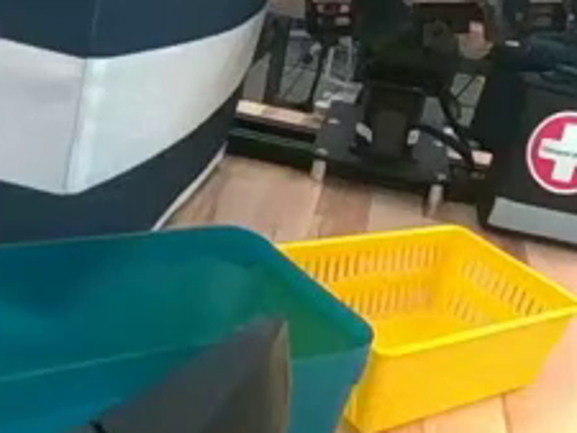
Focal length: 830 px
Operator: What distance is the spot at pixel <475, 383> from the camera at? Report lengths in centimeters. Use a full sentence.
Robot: The spot at pixel <475, 383> lies at roughly 42.8 cm from the camera.
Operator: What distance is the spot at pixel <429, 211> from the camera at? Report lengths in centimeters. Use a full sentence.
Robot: The spot at pixel <429, 211> lies at roughly 71.1 cm from the camera.
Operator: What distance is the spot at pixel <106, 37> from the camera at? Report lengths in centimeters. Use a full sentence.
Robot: The spot at pixel <106, 37> lies at roughly 36.7 cm from the camera.
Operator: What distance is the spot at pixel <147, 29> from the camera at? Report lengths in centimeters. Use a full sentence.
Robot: The spot at pixel <147, 29> lies at roughly 39.6 cm from the camera.
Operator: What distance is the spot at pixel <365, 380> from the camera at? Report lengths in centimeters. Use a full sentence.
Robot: The spot at pixel <365, 380> lies at roughly 38.4 cm from the camera.
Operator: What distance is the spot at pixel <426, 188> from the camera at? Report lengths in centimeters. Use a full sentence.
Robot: The spot at pixel <426, 188> lies at roughly 74.2 cm from the camera.
